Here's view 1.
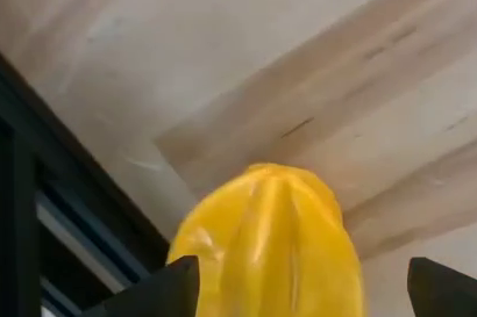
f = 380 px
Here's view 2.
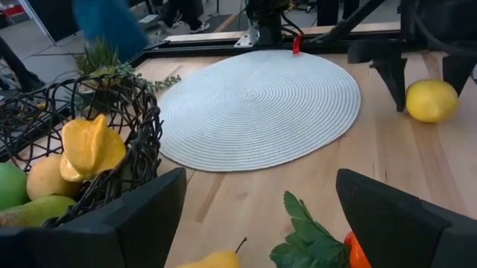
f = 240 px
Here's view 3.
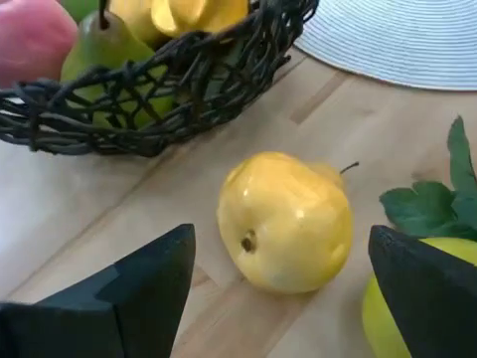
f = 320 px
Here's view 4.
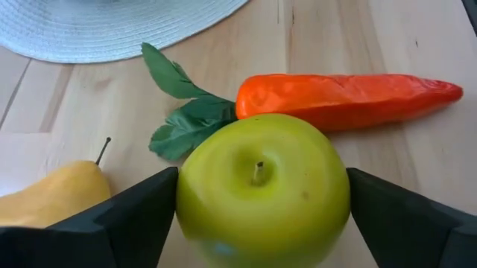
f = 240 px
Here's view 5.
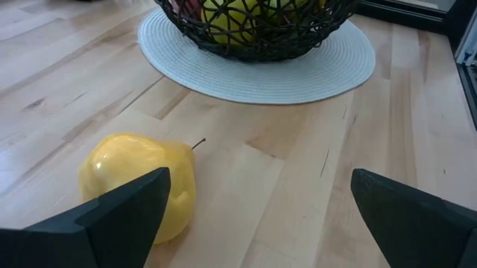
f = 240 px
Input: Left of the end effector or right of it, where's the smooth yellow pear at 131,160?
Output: left
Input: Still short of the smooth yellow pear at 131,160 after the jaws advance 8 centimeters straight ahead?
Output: No
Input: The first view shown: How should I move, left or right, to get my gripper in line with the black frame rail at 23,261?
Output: left
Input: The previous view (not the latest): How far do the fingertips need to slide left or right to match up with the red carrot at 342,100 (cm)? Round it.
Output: right 5
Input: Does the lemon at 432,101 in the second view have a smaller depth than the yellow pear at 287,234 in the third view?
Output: No
